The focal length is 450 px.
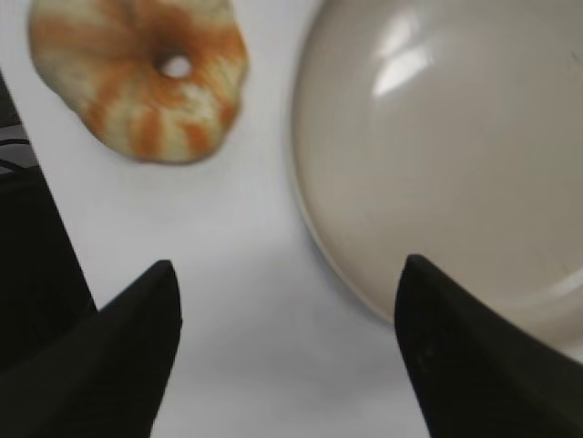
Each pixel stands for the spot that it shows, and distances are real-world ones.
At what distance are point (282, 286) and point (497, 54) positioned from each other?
0.568ft

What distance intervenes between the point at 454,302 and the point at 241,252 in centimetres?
18.3

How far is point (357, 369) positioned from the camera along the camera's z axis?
25.4cm

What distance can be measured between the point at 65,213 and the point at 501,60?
0.877ft

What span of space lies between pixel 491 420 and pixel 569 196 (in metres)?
0.200

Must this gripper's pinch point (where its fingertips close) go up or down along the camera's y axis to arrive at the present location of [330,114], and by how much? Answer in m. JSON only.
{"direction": "up", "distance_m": 0.075}

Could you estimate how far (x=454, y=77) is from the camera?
0.799 feet

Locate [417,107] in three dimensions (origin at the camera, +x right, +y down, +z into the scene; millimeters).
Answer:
(68, -52, 246)

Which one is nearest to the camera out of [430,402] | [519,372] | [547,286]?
[519,372]

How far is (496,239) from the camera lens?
23.9 cm

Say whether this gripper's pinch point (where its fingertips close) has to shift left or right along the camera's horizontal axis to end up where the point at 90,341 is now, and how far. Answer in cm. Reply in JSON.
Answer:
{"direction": "left", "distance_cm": 3.5}

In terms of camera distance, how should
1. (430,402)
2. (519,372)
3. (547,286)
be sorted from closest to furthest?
(519,372)
(430,402)
(547,286)

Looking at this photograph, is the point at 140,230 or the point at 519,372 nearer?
the point at 519,372

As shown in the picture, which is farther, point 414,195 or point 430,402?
point 414,195

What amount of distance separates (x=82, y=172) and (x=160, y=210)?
55 millimetres

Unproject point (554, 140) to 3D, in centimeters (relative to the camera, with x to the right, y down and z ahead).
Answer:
(13.6, -3.3, 23.6)

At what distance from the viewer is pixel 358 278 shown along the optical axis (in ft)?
0.790

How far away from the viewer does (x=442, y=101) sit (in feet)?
0.803

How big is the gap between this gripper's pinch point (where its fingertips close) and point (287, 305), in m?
0.143

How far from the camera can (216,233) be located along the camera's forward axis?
26.6 centimetres

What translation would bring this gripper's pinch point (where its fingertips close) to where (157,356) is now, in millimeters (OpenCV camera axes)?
(-30, 10, -18)

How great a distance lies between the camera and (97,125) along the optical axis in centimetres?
23.8

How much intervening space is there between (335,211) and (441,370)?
161 millimetres

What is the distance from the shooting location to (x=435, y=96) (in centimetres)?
24.5

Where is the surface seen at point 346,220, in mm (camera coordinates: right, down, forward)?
(30, 10, 250)

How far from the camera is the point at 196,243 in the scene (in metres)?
0.268

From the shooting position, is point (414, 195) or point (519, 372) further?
point (414, 195)
